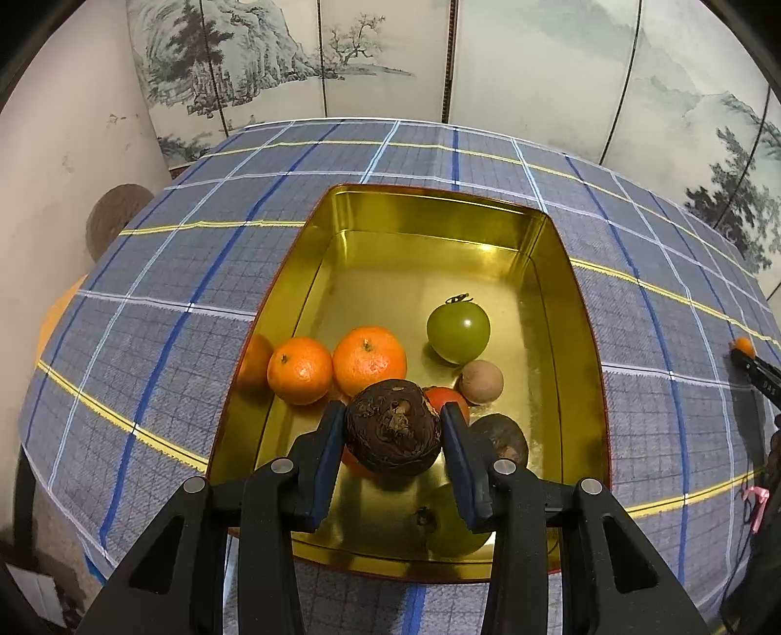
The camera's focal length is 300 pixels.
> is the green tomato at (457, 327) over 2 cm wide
yes
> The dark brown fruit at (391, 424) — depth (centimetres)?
9.7 cm
